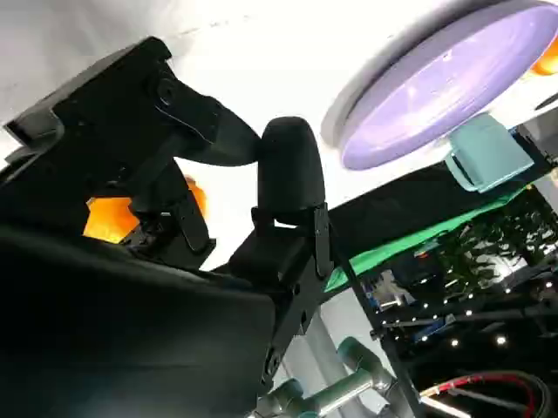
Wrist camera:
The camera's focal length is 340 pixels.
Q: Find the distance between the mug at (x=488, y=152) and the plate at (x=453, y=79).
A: Estimated: 20.7 centimetres.
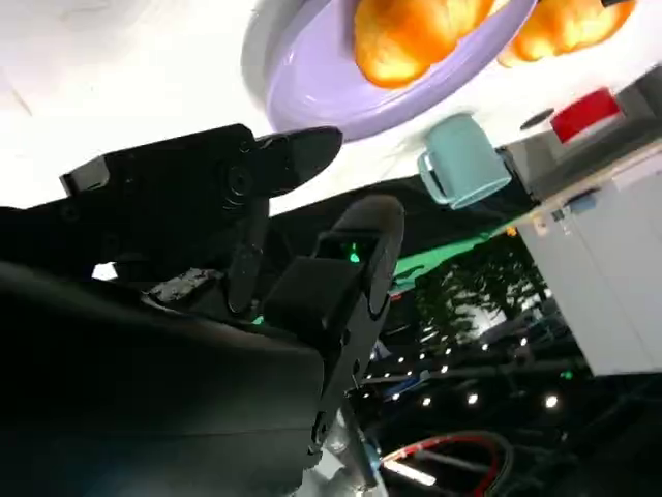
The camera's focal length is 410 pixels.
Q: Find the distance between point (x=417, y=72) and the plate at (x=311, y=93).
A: Estimated: 8.6 centimetres.
